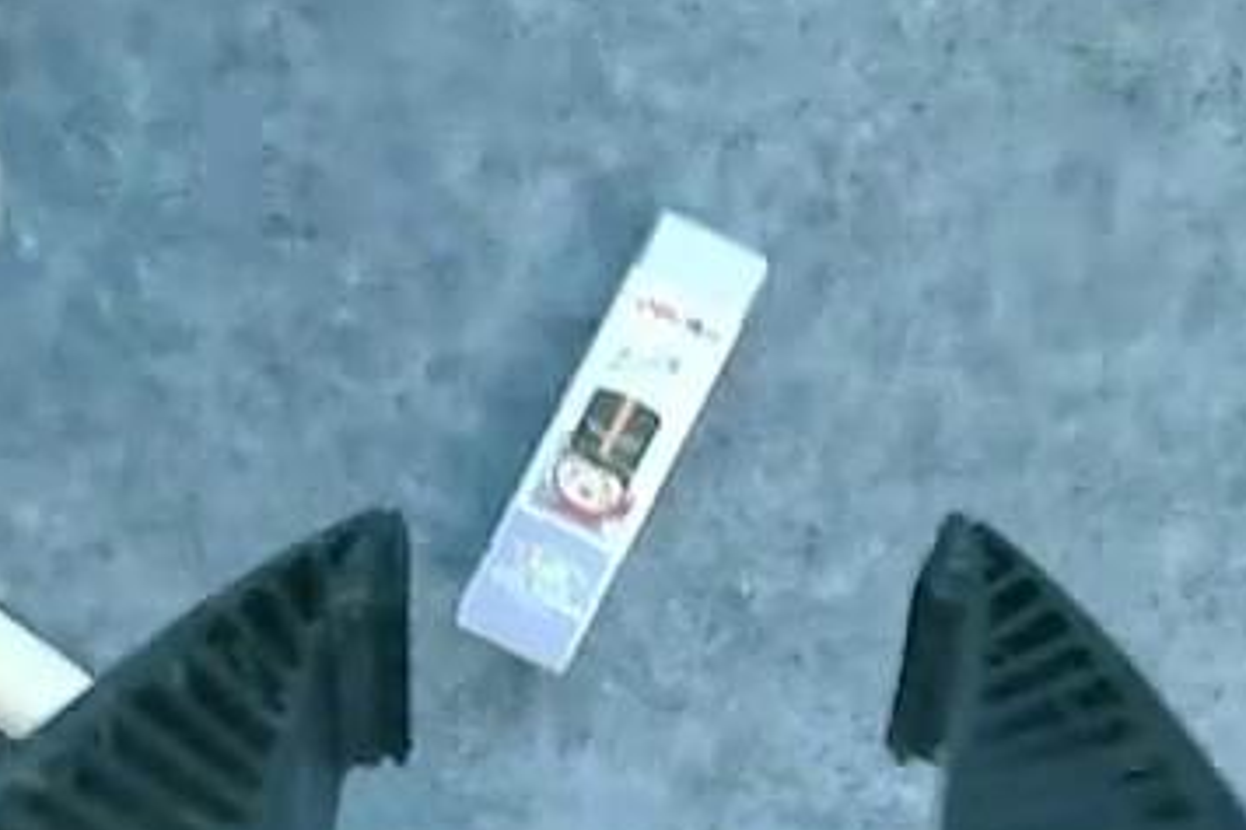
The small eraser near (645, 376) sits 20 cm from the camera.
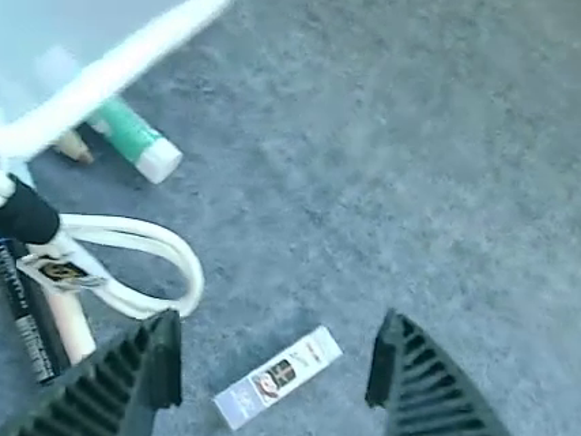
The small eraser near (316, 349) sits 27 cm from the camera.
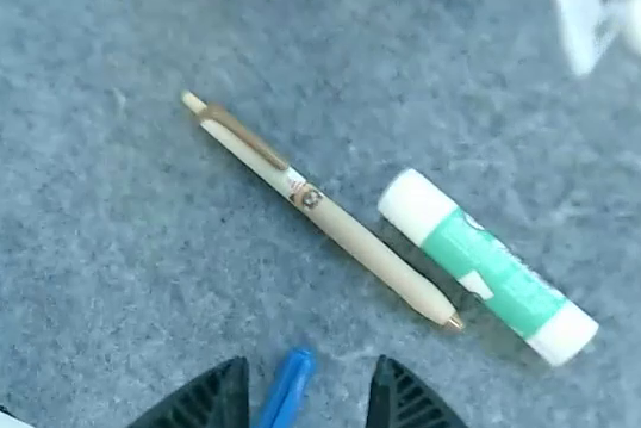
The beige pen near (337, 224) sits 20 cm from the camera.
